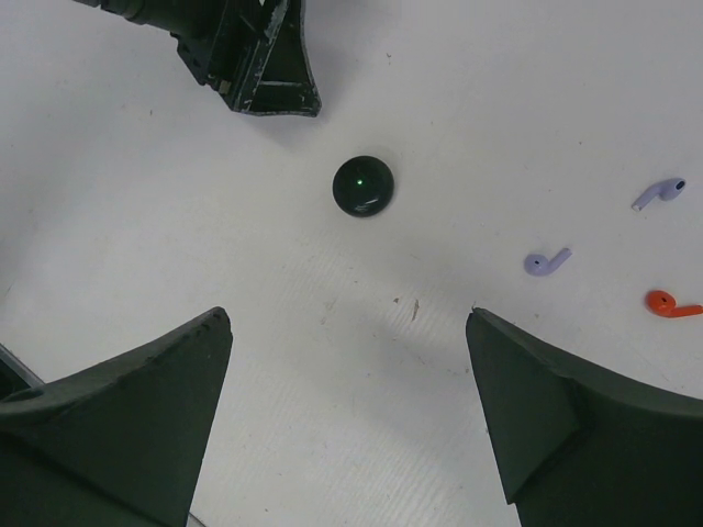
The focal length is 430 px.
**Question:** The red earbud at x=662, y=304, left of the hand or right of it?
**Answer:** right

**Question:** Am I to the right of the lavender earbud at x=538, y=266, meaning I should slide left?
**Answer:** no

**Question:** How far ahead of your fingertips is the red earbud at x=662, y=304, counting only the way the gripper faces? In cm, please. A rough figure will do.
**Answer:** approx. 8 centimetres

**Question:** How far ahead, along the approach direction, is the lavender earbud at x=538, y=266 from the gripper fingers? In cm, please. A rough figure will do.
**Answer:** approx. 11 centimetres

